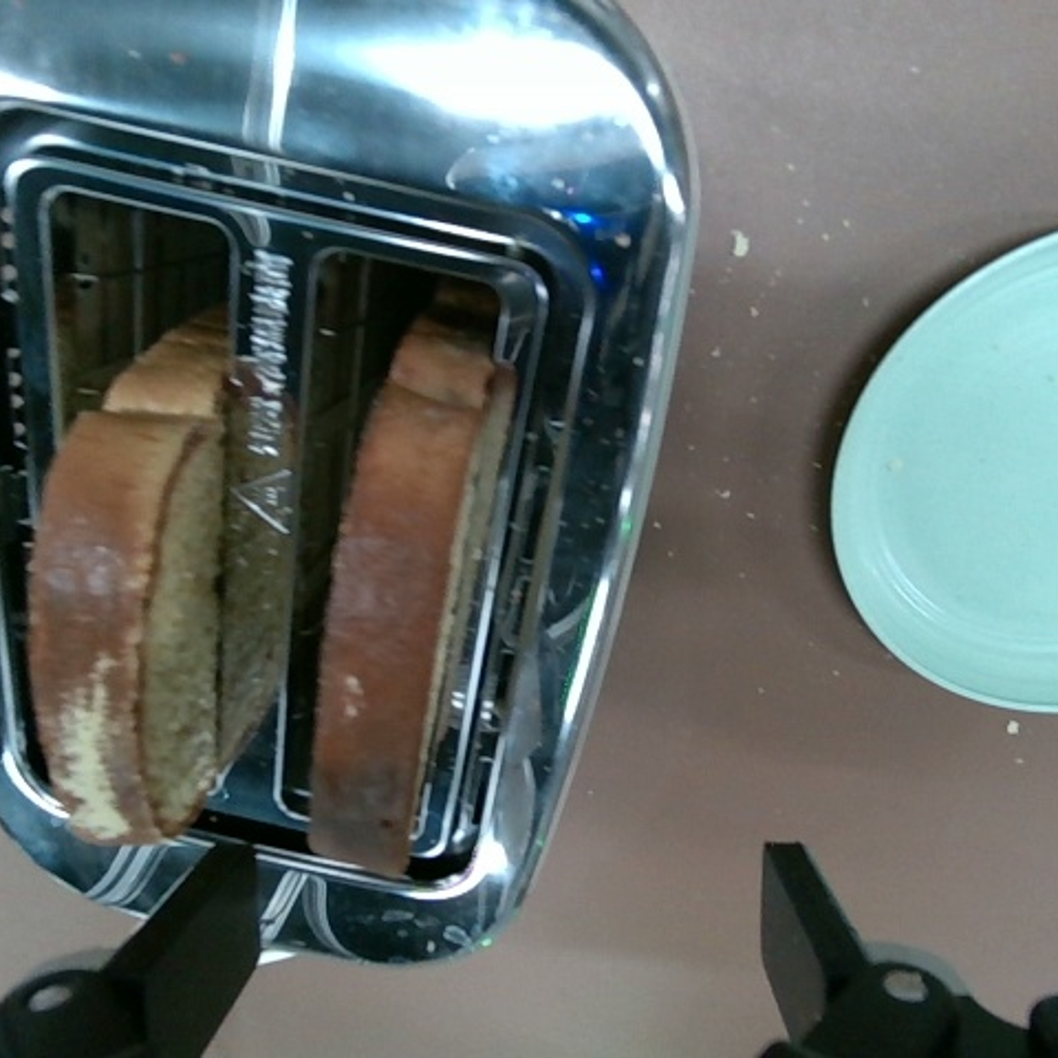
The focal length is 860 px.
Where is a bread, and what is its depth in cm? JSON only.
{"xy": [415, 527], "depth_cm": 14.0}
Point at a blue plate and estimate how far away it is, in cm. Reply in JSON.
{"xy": [1052, 468], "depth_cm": 33.8}
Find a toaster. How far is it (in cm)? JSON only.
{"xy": [122, 166], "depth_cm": 15.3}
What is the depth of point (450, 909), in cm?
22.4
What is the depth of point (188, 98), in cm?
14.6
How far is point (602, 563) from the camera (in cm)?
17.8
